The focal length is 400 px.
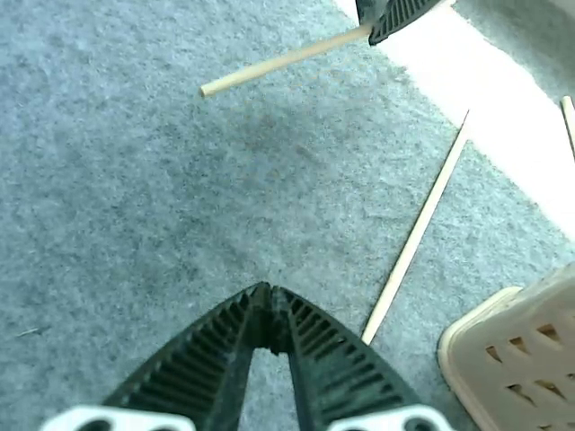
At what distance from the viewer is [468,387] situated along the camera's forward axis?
0.17 meters

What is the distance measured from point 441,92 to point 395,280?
0.15 m

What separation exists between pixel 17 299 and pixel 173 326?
0.06m

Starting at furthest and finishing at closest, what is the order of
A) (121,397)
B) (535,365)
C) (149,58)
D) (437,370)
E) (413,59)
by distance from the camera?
(413,59) > (149,58) > (437,370) > (535,365) > (121,397)

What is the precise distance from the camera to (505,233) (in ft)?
0.76

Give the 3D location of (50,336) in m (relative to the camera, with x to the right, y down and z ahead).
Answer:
(-0.095, 0.046, 0.156)

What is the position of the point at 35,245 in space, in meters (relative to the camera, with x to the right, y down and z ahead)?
(-0.111, 0.013, 0.172)

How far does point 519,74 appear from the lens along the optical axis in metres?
0.31

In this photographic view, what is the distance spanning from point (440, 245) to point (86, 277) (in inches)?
6.75

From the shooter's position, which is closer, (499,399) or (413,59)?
(499,399)

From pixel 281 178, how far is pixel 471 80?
175mm

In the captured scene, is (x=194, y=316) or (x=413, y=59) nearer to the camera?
(x=194, y=316)

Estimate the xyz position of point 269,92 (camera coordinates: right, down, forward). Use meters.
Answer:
(-0.018, -0.075, 0.246)

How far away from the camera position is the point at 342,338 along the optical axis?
0.10 meters

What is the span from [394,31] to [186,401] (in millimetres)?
183

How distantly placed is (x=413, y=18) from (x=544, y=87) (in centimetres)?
18.9

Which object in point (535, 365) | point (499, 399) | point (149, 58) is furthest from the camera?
point (149, 58)

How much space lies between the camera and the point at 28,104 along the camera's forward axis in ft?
0.68

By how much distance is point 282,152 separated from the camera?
226 mm

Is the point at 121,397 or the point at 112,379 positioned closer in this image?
the point at 121,397

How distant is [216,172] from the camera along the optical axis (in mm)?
209

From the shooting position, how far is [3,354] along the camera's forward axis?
0.15 meters

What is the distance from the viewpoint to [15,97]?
0.21m
